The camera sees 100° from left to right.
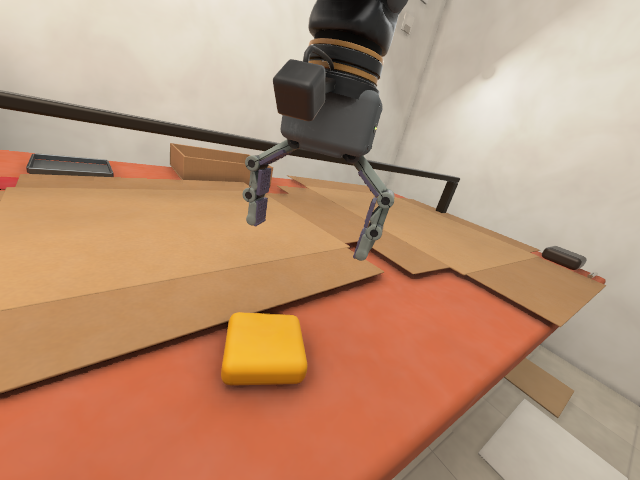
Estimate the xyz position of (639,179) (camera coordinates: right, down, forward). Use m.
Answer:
(1.832, -0.347, 1.529)

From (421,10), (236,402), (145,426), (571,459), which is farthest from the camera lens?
(421,10)

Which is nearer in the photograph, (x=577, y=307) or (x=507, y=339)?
(x=507, y=339)

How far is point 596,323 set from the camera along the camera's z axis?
169.7cm

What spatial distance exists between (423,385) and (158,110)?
187.8 cm

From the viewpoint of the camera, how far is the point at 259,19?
1.644m

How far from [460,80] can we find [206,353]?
2812 mm

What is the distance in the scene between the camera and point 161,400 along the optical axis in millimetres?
276

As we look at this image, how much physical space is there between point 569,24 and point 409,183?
1.474m

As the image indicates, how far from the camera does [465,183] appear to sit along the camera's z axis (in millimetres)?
2296

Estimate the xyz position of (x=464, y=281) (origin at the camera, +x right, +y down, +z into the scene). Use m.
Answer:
(0.400, 0.115, 0.738)

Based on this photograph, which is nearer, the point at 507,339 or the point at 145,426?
the point at 145,426

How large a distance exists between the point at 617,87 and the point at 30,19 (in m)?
3.064

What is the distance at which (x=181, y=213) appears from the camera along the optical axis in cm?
68.8

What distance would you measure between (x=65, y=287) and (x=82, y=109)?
16.47 inches

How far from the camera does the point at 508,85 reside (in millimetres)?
2013

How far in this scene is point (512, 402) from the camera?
4.528 ft

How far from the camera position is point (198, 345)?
0.348 meters

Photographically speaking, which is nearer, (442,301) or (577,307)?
(442,301)

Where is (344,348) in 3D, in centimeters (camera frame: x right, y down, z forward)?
(3.7, 16.3, 40.2)

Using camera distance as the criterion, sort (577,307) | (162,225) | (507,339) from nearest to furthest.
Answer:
1. (507,339)
2. (162,225)
3. (577,307)

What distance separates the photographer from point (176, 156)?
3.489ft

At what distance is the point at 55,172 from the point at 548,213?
8.495ft
